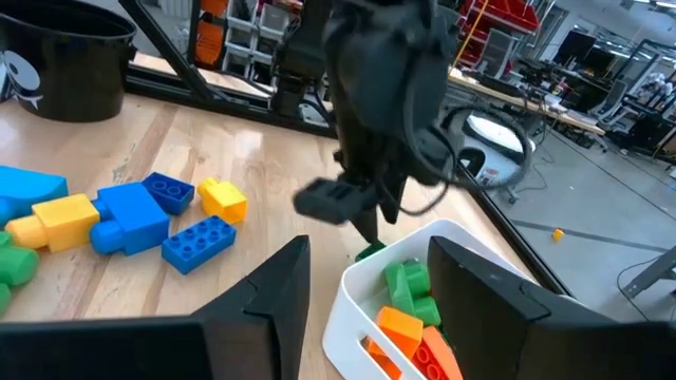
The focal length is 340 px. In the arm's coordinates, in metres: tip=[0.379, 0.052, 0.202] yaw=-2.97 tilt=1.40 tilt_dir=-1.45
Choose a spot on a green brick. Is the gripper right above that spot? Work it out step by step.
Green brick: pixel (19, 259)
Where the gripper would land: below the picture
Error right in the picture ≈ -0.208 m
Error up in the picture ≈ 0.104 m
Picture right, in the arm's axes = (cos(yaw), sin(yaw)) = (cos(-2.97), sin(-2.97)) = (-0.985, -0.171)
Picture up, in the arm's axes = (-sin(yaw), cos(yaw)) = (0.171, -0.985)
Move = error right × picture right + error up × picture up = -0.208 × (-0.985, -0.171) + 0.104 × (0.171, -0.985) = (0.223, -0.067) m
Goal = tip + move = (0.379, 0.052) + (0.223, -0.067) = (0.602, -0.015) m
Distance to move = √(0.223² + (-0.067)²) = 0.233 m
Lined up (within 0.02 m)? 0.233 ≥ 0.02, so no
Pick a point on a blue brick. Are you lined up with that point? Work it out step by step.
Blue brick: pixel (191, 247)
Where the gripper would land: below the picture
Error right in the picture ≈ -0.104 m
Error up in the picture ≈ 0.158 m
Picture right, in the arm's axes = (cos(yaw), sin(yaw)) = (cos(-2.97), sin(-2.97)) = (-0.985, -0.171)
Picture up, in the arm's axes = (-sin(yaw), cos(yaw)) = (0.171, -0.985)
Move = error right × picture right + error up × picture up = -0.104 × (-0.985, -0.171) + 0.158 × (0.171, -0.985) = (0.129, -0.138) m
Goal = tip + move = (0.379, 0.052) + (0.129, -0.138) = (0.508, -0.086) m
Distance to move = √(0.129² + (-0.138)²) = 0.189 m
Lined up (within 0.02 m)? 0.189 ≥ 0.02, so no
